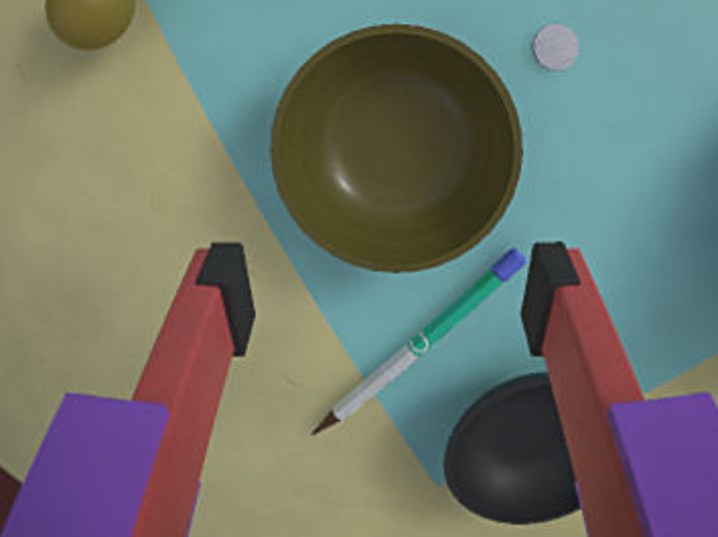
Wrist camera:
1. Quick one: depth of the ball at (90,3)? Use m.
0.167
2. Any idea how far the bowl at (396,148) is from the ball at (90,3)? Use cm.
12.6
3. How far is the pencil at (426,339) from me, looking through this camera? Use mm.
230
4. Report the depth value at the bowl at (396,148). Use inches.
8.1
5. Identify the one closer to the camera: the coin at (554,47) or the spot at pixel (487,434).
coin at (554,47)
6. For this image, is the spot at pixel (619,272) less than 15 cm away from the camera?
no
